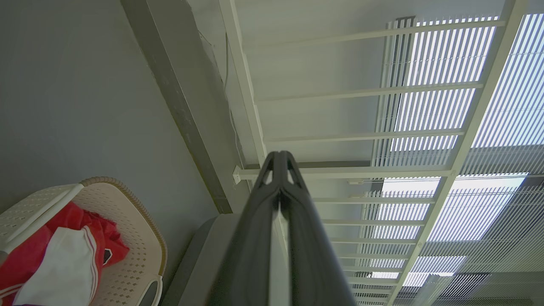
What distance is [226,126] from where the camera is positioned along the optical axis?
0.991 meters

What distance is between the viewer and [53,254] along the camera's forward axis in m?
0.308

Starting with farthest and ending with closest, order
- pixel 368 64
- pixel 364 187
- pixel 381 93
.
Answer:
pixel 364 187, pixel 368 64, pixel 381 93

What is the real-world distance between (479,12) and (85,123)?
1.302 meters

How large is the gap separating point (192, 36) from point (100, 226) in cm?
65.2

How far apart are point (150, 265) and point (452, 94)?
118.3 centimetres

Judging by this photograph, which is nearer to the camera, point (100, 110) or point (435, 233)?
point (100, 110)

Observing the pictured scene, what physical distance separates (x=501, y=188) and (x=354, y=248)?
901 mm

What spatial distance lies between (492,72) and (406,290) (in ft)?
6.254

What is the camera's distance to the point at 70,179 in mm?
404

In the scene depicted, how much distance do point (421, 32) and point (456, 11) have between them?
0.146m

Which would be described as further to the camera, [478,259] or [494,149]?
[478,259]

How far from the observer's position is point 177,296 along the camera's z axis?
0.568m

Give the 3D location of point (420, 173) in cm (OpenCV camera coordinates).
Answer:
(66.5, 12.2, 90.6)

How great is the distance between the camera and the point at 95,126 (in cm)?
46.1

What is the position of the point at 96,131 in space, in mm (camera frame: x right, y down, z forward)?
(-396, -34, 462)

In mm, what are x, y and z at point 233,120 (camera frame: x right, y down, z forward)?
(-191, -136, 1089)

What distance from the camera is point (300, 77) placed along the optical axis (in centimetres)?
97.4

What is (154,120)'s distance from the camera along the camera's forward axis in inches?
25.29

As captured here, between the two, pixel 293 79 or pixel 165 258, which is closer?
pixel 165 258

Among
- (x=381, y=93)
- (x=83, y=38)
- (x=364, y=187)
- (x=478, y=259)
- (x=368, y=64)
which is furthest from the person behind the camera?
(x=478, y=259)

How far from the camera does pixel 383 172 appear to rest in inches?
36.91

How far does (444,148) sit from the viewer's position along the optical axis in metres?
0.954
